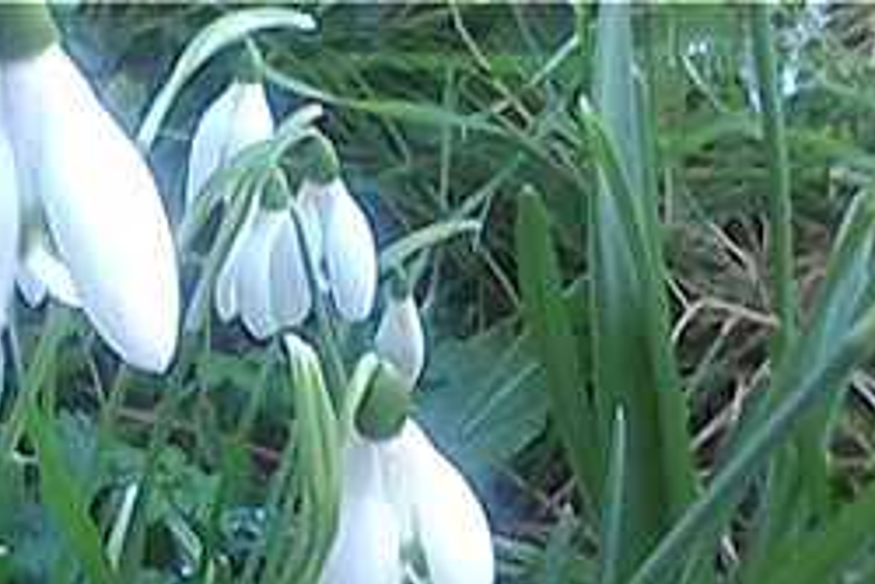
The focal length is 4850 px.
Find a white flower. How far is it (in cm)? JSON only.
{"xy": [96, 204], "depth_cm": 39.8}
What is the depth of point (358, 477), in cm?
42.5
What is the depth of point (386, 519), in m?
0.425
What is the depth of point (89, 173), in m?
0.398
